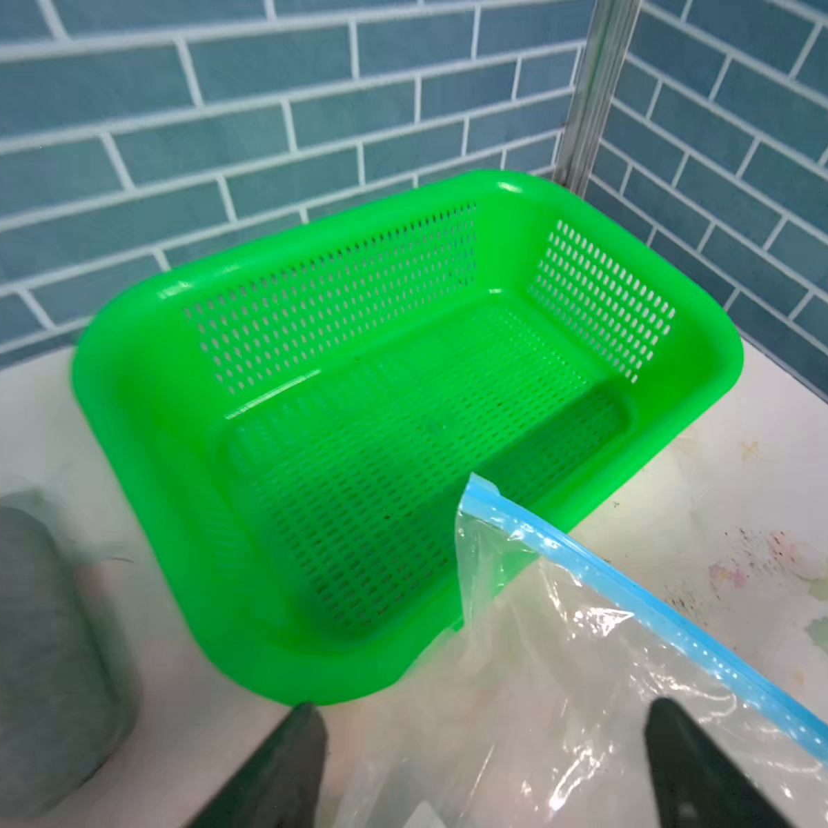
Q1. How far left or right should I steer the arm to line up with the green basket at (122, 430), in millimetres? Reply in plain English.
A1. 178mm to the left to line up with the green basket at (122, 430).

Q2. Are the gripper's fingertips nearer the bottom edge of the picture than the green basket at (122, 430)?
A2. Yes.

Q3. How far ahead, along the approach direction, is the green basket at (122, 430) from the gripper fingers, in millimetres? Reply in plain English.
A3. 145mm more.

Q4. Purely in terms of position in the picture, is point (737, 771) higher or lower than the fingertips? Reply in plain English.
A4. In the picture, point (737, 771) appears lower than the fingertips.

